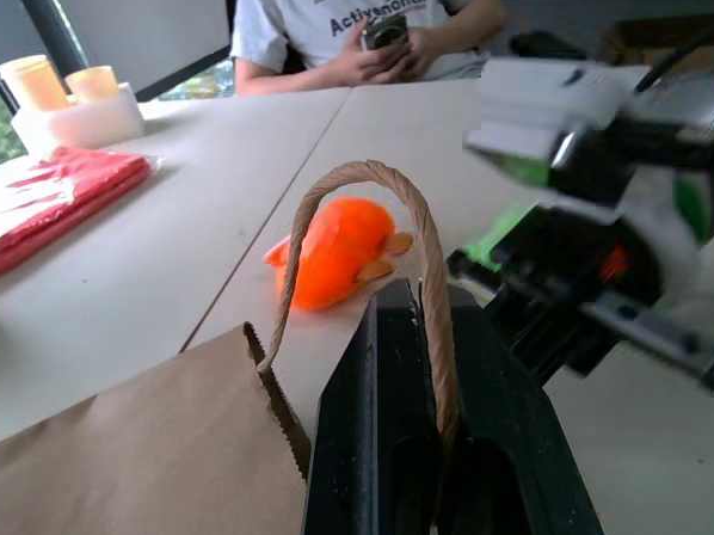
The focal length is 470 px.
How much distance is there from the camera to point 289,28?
0.94 m

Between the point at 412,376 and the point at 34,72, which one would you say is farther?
the point at 34,72

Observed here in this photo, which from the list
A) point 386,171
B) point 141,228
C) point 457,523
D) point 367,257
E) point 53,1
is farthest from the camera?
point 53,1

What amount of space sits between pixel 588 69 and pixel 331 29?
0.89m

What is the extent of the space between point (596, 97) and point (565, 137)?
0.01m

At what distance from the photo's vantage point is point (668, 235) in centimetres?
16.4

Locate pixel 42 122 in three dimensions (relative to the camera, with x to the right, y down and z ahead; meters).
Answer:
(-0.408, -0.188, 0.610)

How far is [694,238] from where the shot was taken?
0.17 meters

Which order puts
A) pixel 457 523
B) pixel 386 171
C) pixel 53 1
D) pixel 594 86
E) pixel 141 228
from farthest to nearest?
1. pixel 53 1
2. pixel 141 228
3. pixel 594 86
4. pixel 386 171
5. pixel 457 523

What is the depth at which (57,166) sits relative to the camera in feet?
1.80

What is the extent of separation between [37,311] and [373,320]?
0.40 metres

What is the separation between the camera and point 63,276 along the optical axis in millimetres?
409

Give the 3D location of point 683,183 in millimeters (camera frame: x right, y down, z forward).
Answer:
(114, -30, 161)

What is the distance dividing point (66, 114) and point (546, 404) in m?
0.72

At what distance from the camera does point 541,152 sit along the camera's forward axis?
145 mm

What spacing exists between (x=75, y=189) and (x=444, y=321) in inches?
20.61

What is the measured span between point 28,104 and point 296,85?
43.2cm

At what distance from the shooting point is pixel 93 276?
0.40 m

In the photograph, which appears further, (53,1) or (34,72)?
(53,1)

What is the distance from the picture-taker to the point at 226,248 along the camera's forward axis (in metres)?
0.40

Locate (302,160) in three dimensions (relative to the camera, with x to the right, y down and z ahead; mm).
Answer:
(-60, -117, 517)

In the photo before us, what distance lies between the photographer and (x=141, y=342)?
322 mm

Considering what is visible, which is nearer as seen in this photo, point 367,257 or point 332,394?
point 332,394
